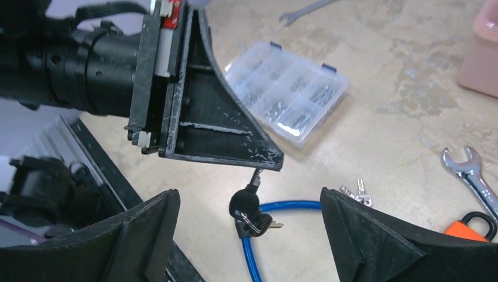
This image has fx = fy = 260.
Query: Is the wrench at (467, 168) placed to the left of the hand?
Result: No
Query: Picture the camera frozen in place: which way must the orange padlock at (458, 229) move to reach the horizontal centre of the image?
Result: left
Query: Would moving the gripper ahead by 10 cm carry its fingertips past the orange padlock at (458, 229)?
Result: Yes
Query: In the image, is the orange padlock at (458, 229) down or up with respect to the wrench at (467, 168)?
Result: down
